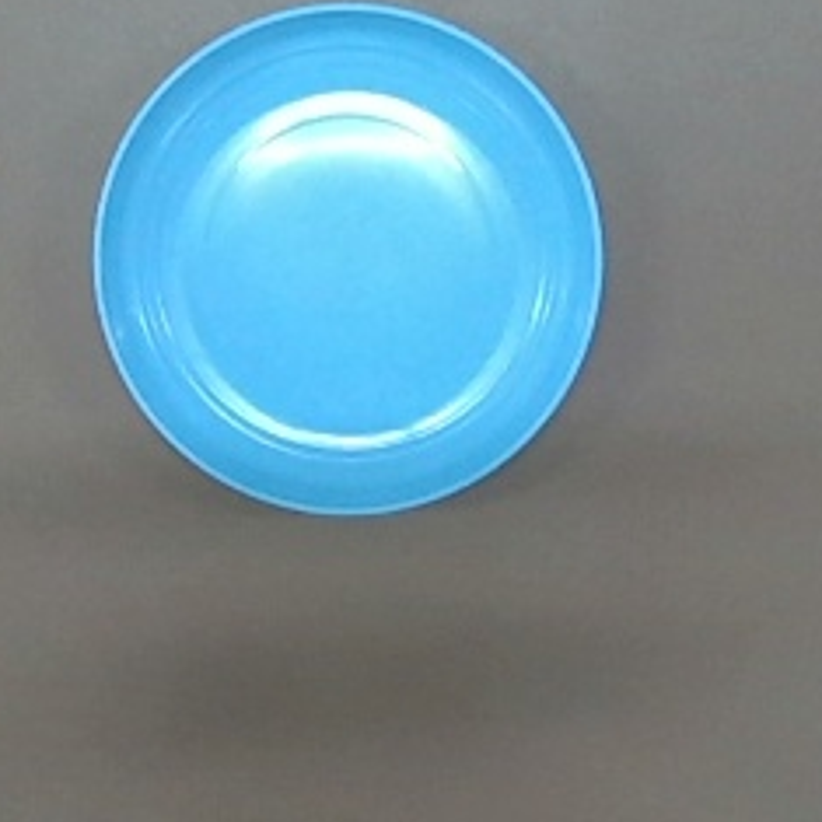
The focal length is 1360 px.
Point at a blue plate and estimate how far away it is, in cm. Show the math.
Pixel: (348, 260)
Endpoints: (92, 260), (606, 260)
Span in the image = 606 - 92 = 514 px
True span ≈ 19.9 cm
Distance from the camera = focal length * true span / span in the image = 1360 * 19.9 / 514 = 52.7 cm
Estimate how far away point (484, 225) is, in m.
0.534
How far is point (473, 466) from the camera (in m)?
0.543
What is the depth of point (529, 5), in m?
0.526
